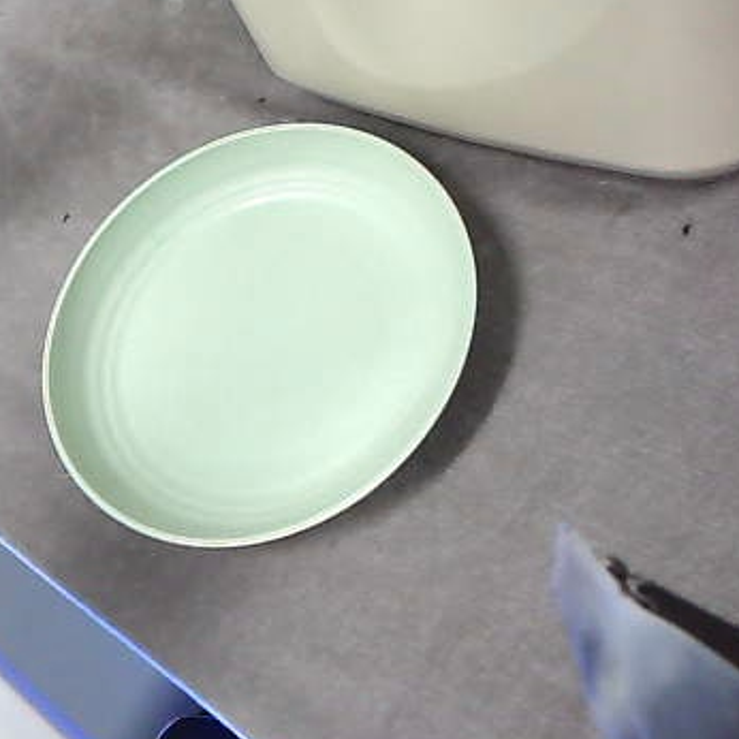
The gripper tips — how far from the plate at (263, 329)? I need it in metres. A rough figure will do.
0.30 m
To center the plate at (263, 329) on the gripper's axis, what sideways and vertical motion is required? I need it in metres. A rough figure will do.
0.01 m right, 0.06 m down
